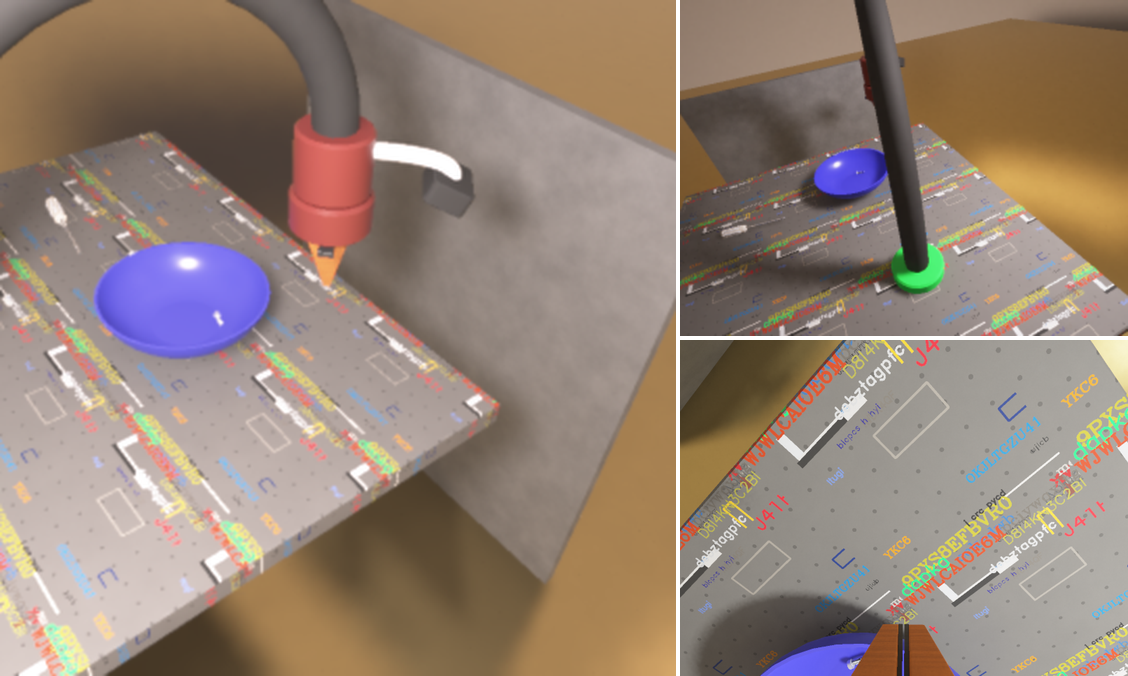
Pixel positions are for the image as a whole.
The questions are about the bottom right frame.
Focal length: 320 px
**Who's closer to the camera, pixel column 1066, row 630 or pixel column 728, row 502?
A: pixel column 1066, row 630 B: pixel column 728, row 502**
B

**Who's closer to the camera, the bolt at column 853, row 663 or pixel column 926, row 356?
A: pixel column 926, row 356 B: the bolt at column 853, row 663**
A

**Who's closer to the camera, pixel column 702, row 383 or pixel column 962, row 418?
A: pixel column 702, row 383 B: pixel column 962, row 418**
B

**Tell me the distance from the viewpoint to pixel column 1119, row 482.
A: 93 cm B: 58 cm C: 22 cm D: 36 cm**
C

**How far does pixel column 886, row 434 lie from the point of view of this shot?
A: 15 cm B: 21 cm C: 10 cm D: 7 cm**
B

